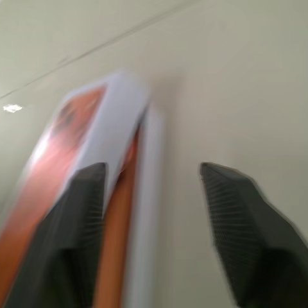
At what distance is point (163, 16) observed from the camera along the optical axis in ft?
0.78

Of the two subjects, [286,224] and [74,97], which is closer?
[286,224]

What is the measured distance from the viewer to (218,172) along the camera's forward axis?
3.47 inches

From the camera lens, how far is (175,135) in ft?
0.57

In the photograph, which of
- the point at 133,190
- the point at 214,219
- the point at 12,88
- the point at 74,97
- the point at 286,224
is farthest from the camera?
the point at 12,88

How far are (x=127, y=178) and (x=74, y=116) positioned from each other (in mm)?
68

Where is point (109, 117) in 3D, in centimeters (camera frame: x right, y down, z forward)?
(-2.7, -2.2, 15.2)

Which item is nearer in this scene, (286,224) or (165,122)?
(286,224)

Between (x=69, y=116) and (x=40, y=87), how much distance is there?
0.18 m

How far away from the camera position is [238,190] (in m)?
0.07

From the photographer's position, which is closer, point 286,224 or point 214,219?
point 286,224

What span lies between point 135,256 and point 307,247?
87 millimetres

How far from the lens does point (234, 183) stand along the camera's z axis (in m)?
0.08

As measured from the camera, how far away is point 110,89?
6.32 inches

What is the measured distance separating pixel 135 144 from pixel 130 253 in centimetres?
6.5

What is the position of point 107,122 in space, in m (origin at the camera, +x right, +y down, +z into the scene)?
(-0.028, -0.019, 0.150)

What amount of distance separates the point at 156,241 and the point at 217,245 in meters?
0.06

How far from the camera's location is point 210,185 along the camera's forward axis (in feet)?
0.32

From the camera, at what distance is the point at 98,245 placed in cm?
7.4

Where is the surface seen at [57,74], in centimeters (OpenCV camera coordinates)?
(-12.2, -10.1, 31.2)

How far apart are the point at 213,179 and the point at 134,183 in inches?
2.61

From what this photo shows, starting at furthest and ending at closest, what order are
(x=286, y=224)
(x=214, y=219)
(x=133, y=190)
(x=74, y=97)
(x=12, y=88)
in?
(x=12, y=88)
(x=74, y=97)
(x=133, y=190)
(x=214, y=219)
(x=286, y=224)

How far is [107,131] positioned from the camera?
0.489 ft
